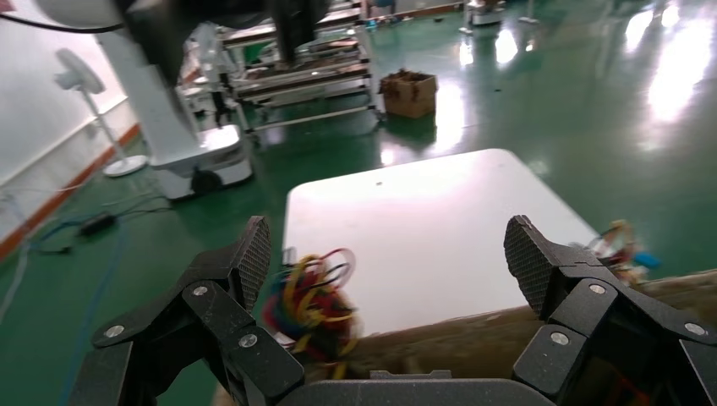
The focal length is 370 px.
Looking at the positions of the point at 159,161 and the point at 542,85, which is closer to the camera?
the point at 159,161

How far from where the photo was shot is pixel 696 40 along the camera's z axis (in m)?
3.088

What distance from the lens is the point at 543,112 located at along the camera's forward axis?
8.079 ft

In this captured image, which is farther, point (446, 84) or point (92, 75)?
point (446, 84)

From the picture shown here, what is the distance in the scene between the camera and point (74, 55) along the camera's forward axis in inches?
95.62

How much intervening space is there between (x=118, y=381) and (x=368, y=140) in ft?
8.262

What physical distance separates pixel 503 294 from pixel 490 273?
1.82 inches

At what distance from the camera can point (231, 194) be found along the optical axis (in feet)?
7.657

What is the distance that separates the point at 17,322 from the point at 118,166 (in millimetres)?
1593

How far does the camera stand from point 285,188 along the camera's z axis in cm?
227.0

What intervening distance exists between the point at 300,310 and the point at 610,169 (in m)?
2.113

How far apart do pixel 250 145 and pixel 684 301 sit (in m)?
2.862

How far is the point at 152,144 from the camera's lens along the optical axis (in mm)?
2172

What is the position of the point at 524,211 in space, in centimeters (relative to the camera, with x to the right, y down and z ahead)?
(31.9, 0.8, 71.7)

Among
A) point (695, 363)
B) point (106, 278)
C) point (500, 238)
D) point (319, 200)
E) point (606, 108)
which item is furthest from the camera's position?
point (606, 108)

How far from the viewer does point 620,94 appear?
8.201 ft

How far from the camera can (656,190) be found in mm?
1677

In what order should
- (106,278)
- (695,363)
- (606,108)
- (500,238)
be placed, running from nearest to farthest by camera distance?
(695,363)
(500,238)
(106,278)
(606,108)

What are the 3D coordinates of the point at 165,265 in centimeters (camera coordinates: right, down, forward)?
(-101.9, 30.3, 190.8)

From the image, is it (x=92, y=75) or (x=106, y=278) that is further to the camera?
(x=92, y=75)

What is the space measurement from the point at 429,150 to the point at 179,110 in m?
1.491

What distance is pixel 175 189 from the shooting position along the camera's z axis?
91.77 inches

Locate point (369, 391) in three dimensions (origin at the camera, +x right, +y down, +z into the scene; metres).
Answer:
(0.002, 0.033, 0.066)
